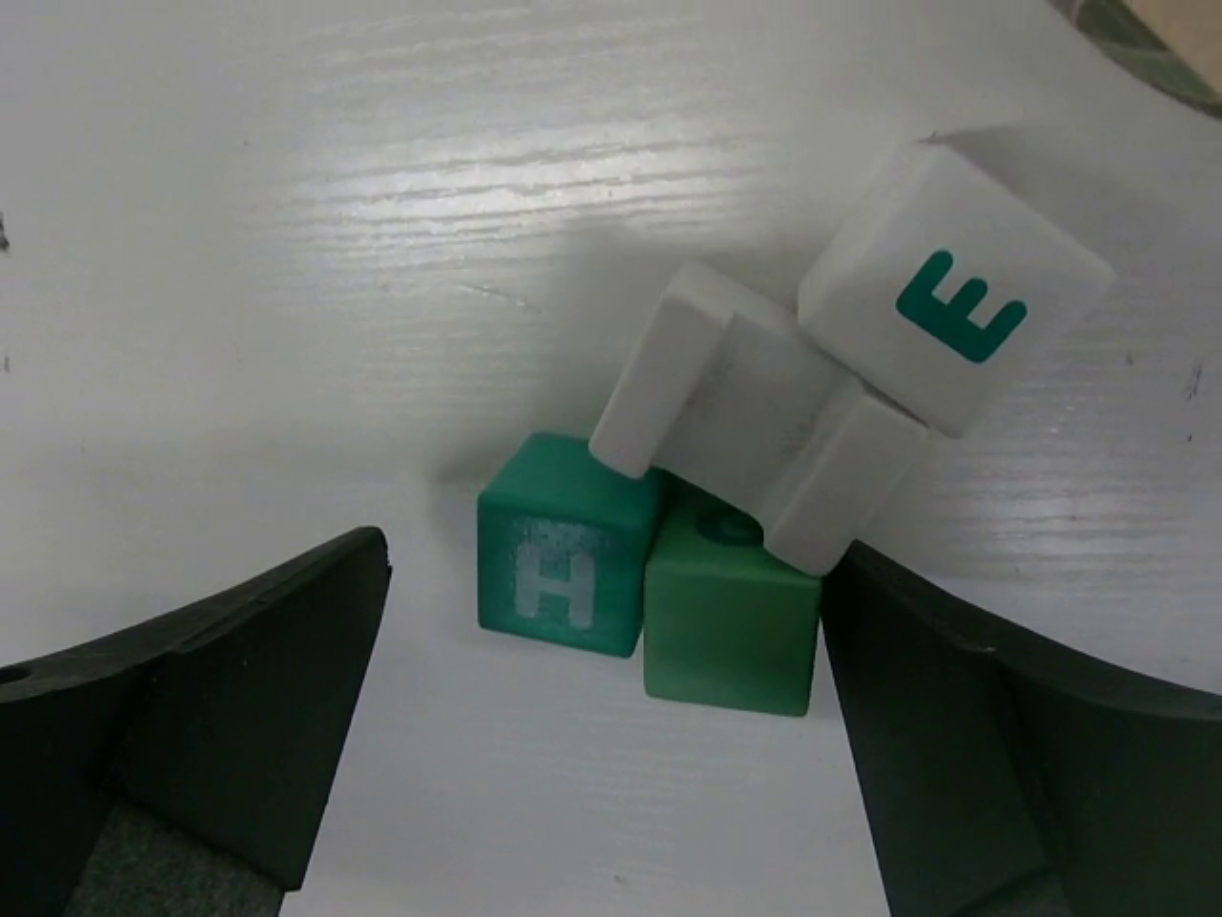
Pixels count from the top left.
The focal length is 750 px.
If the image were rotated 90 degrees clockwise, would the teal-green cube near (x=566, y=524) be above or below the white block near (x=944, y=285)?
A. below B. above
B.
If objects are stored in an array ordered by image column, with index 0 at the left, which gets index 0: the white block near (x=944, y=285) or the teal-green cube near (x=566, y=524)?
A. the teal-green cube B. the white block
A.
